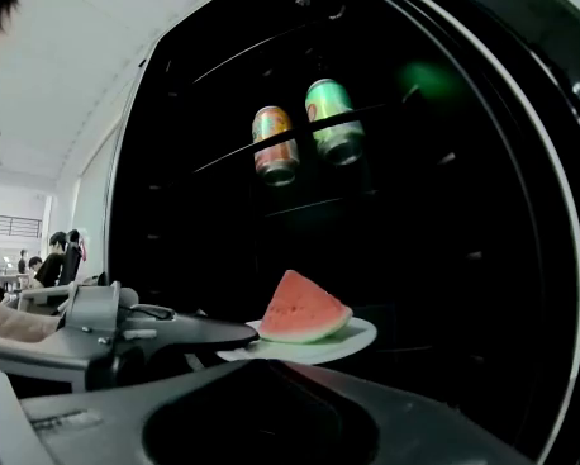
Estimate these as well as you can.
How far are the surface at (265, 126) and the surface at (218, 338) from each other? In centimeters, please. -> About 26.8cm.
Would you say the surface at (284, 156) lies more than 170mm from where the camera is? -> Yes.
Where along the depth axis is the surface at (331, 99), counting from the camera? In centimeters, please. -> About 22.1cm.
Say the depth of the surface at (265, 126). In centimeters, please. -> About 25.8cm.
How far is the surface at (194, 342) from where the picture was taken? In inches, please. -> About 3.9in.
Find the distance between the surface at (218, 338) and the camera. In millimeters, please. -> About 109mm.
